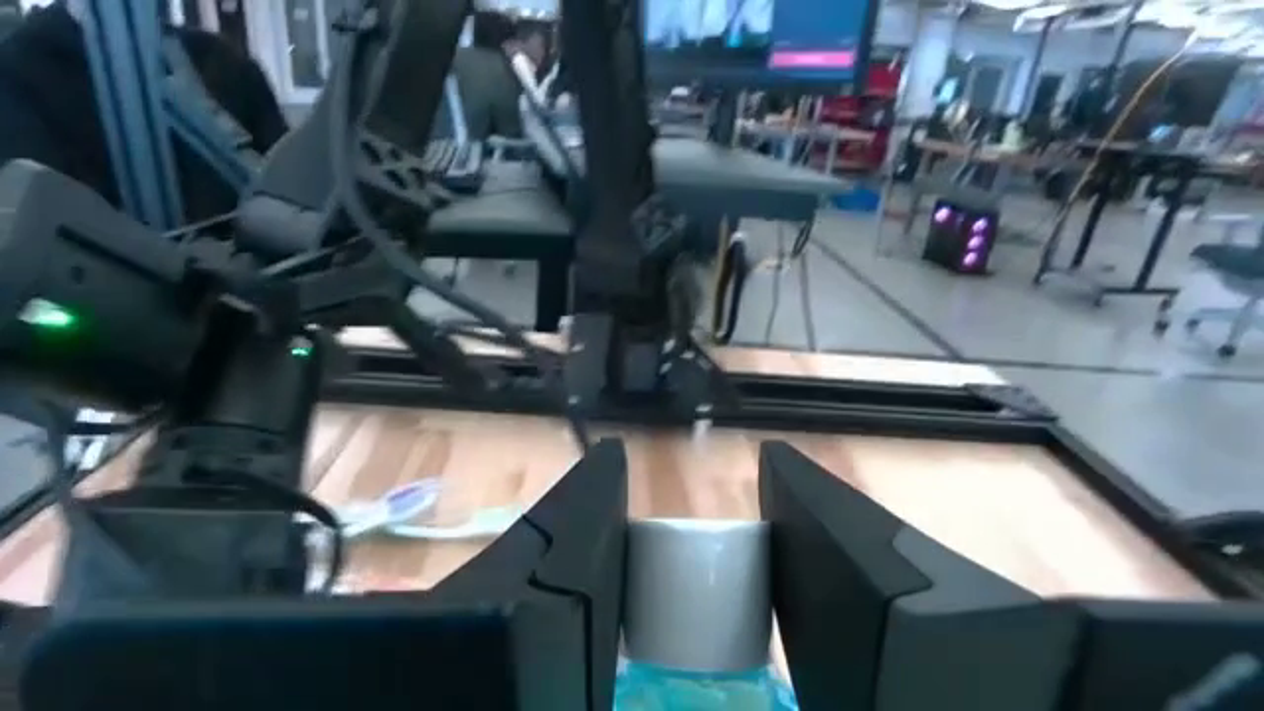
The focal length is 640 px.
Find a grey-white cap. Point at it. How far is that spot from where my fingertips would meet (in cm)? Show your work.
Where the fingertips would meet: pixel (694, 466), depth ≈ 10.9 cm
Grey-white cap: pixel (700, 585), depth ≈ 8.6 cm
Forward = object depth - fingertip depth = 8.6 - 10.9 = -2.3 cm
Right of the fingertips ≈ -0.1 cm
Down from the fingertips ≈ 1.2 cm
Distance = √(forward² + right² + down²) = √((-2.3)² + (-0.1)² + 1.2²) = 2.6 cm
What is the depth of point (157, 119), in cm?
43.0
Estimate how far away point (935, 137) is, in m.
5.043
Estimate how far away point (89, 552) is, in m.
0.168
